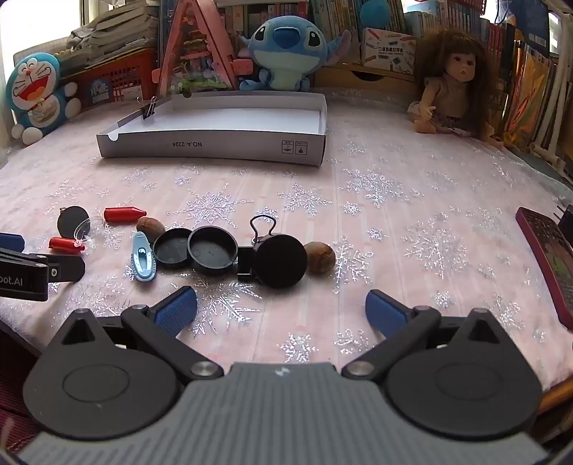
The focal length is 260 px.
Q: If you measured straight from the point at (x=98, y=278) to the point at (x=246, y=206) with a ruler, what would you get?
a) 3.1 centimeters
b) 6.5 centimeters
c) 13.4 centimeters
d) 1.5 centimeters
A: c
Q: Please compute the straight-line distance between the point at (x=135, y=40) and the snowflake cloth at (x=394, y=215).
a) 65.5 centimeters
b) 123.3 centimeters
A: a
Q: Please identify which of the point at (x=289, y=182) and the snowflake cloth at (x=394, y=215) is nearest the camera.
a) the snowflake cloth at (x=394, y=215)
b) the point at (x=289, y=182)
A: a
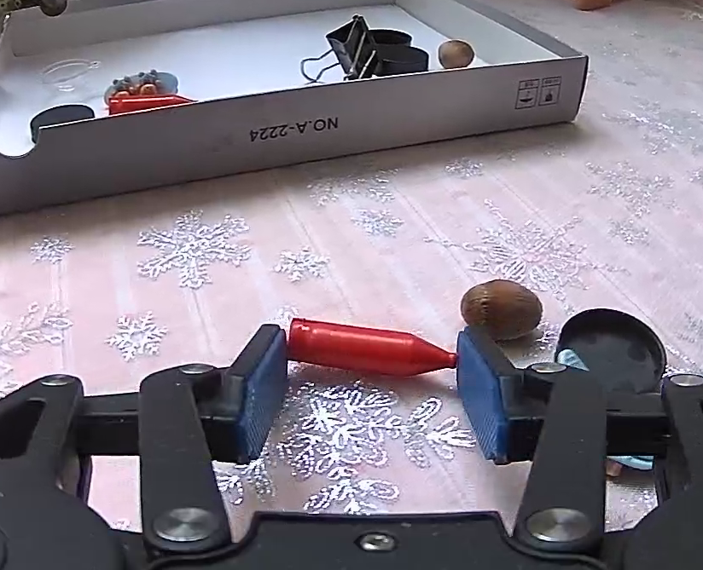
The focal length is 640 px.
Q: If you measured straight from the walnut at (x=501, y=309) to the grey cardboard box at (x=253, y=145) with a ruler, what would you get?
a) 12.3 centimeters
b) 24.3 centimeters
A: a
Q: Please compute the straight-line distance between the point at (x=444, y=218) and the point at (x=594, y=47).
a) 14.6 centimeters
b) 45.9 centimeters
c) 8.2 centimeters
d) 25.9 centimeters
A: d
Q: Please identify which of the point at (x=594, y=47) and the walnut at (x=501, y=309) is nearest the camera.
a) the walnut at (x=501, y=309)
b) the point at (x=594, y=47)
A: a
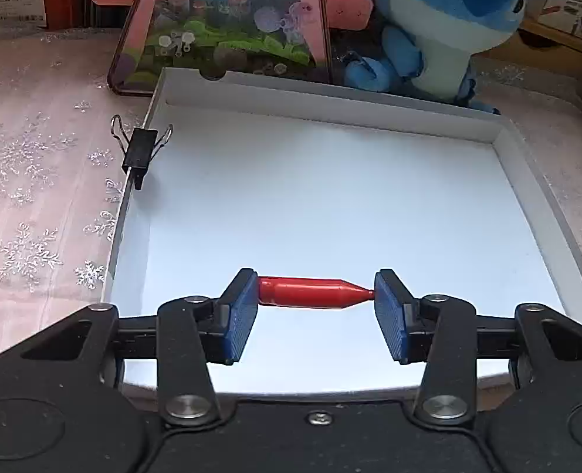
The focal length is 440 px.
Q: If you measured straight from the red pen cap at (x=314, y=293) to the point at (x=234, y=217) with a ruler, what would you get?
a) 52.8 centimeters
b) 12.6 centimeters
c) 32.7 centimeters
d) 20.3 centimeters
A: b
Q: Please compute the straight-line distance between the point at (x=193, y=85) and the black binder clip at (x=141, y=148).
a) 76.0 centimeters
b) 37.4 centimeters
c) 9.1 centimeters
d) 18.4 centimeters
A: c
Q: Please identify which of the red pen cap at (x=314, y=293) and the black binder clip at (x=141, y=148) is nearest the camera.
a) the black binder clip
b) the red pen cap
A: b
